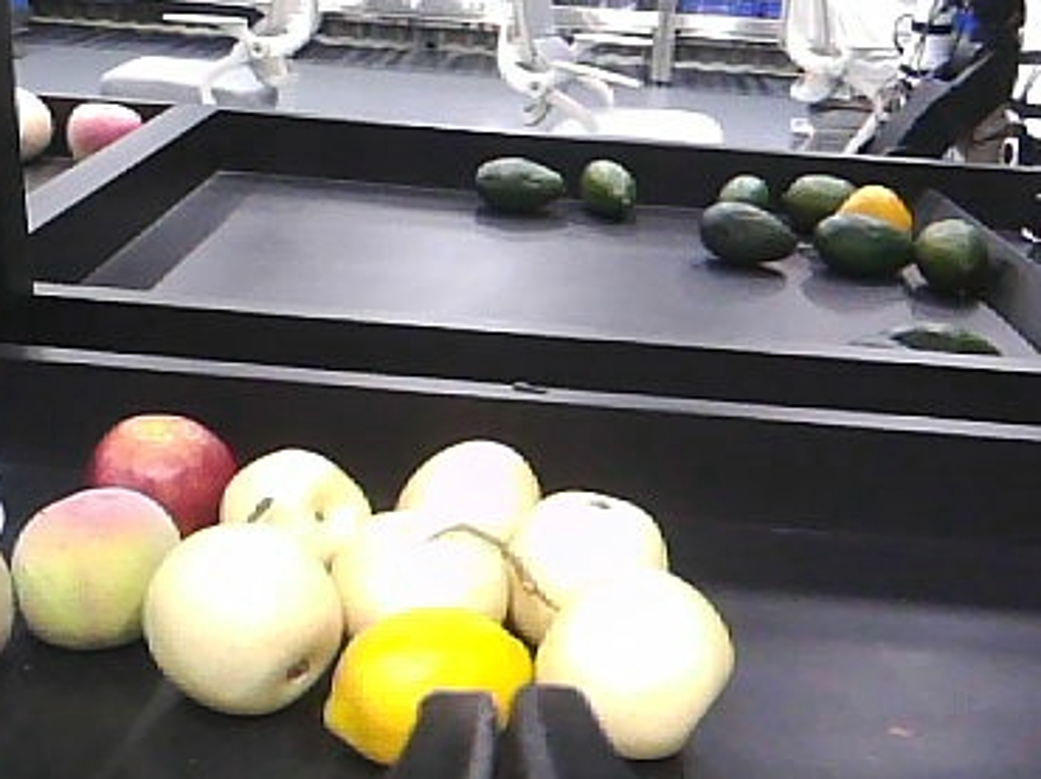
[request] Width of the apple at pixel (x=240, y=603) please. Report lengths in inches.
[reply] 3.3
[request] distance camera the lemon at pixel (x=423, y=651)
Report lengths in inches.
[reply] 22.6
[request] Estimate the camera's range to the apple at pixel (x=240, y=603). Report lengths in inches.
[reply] 23.2
